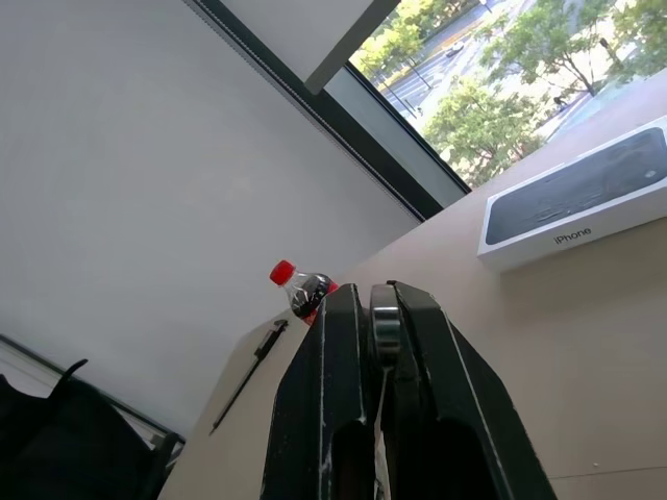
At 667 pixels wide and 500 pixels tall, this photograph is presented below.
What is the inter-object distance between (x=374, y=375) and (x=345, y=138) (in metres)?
0.82

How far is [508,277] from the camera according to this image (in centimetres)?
37.0

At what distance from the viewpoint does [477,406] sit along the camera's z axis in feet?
0.20

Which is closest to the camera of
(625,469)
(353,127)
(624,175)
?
(625,469)

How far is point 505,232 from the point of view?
0.37 metres

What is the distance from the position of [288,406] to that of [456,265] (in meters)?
0.41

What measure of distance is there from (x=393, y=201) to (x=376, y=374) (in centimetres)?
86.9

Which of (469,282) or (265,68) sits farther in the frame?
(265,68)

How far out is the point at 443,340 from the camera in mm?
71

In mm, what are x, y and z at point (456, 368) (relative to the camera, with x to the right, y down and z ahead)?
(21, 19, 66)

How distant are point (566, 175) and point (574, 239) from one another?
0.07m

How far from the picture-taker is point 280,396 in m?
0.07

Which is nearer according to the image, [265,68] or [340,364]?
[340,364]

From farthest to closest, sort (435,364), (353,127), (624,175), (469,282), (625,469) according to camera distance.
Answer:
(353,127) → (469,282) → (624,175) → (625,469) → (435,364)

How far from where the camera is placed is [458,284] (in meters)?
0.42

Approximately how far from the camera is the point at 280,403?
0.07m

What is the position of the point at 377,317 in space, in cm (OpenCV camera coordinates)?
(0.9, 1.2, 7.4)

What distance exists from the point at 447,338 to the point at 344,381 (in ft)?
0.07

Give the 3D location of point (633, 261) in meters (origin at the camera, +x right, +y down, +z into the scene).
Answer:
(0.209, 0.008, 0.280)

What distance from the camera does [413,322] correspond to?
7.5 centimetres

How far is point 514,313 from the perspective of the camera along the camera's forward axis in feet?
1.11

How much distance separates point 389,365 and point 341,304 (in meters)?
0.02

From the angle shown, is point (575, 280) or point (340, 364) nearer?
point (340, 364)
